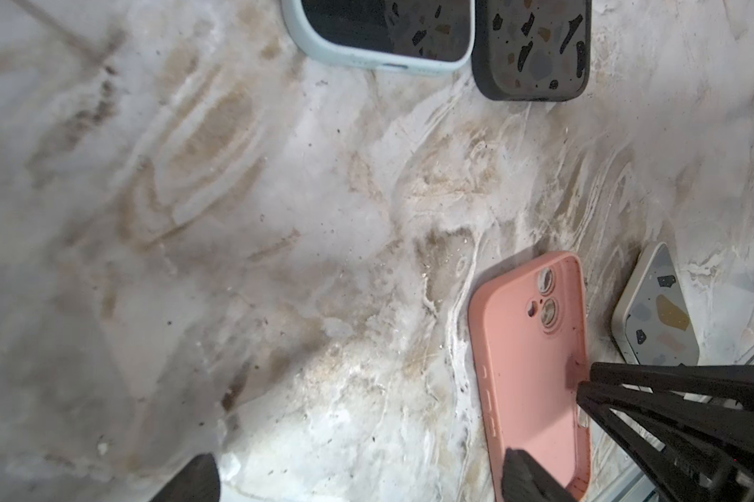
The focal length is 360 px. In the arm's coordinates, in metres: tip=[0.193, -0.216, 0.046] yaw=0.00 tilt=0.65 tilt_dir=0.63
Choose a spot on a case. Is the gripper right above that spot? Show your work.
Case: pixel (528, 357)
Where the gripper would land: (301, 416)
Gap right in the picture ≈ 0.124 m
Gap up in the picture ≈ 0.000 m
Picture right, in the arm's axes = (cos(yaw), sin(yaw)) = (cos(0.00), sin(0.00)) = (1.000, 0.000)
Picture up, in the arm's axes = (-sin(yaw), cos(yaw)) = (0.000, 1.000)
Move = gap right × picture right + gap up × picture up = 0.124 × (1.000, 0.000) + 0.000 × (0.000, 1.000) = (0.124, 0.000) m
New position = tip + move = (0.193, -0.216) + (0.124, 0.000) = (0.317, -0.216) m
Distance to move = √(0.124² + 0.000²) = 0.124 m
Lined up (within 0.02 m)? 0.124 ≥ 0.02, so no
